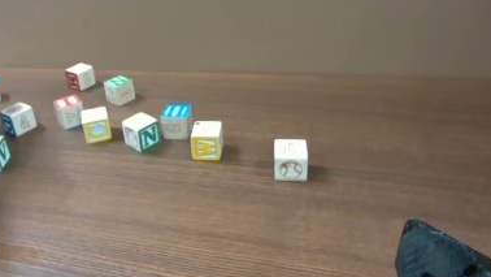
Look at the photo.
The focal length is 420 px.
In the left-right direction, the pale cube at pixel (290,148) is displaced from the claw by 88 mm right.
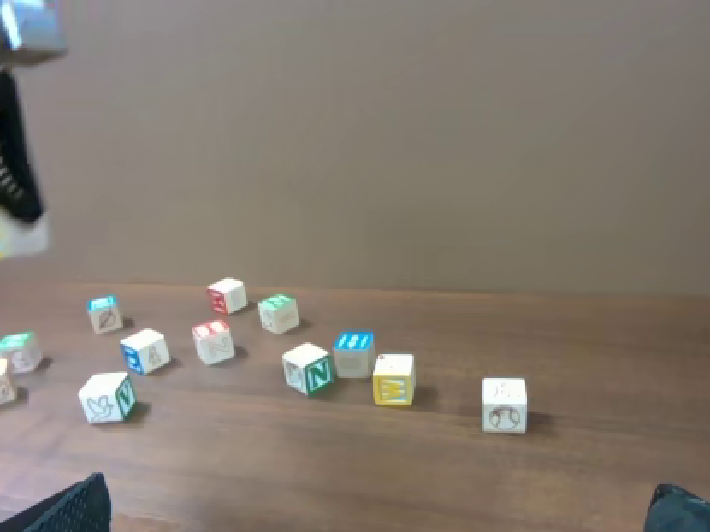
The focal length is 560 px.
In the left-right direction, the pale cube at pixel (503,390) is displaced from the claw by 88 mm right.
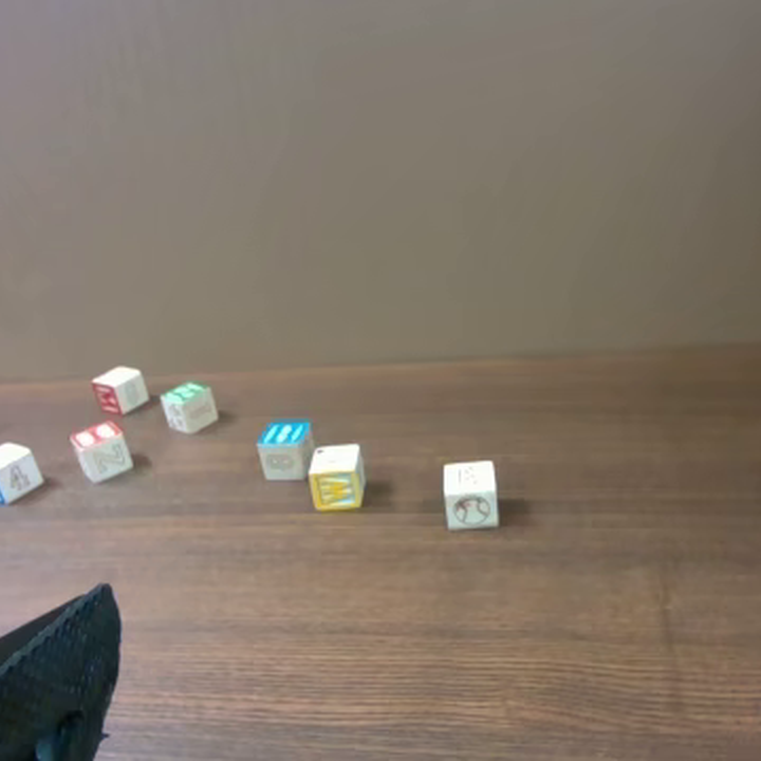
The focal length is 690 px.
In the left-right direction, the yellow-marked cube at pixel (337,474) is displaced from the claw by 73 mm left.
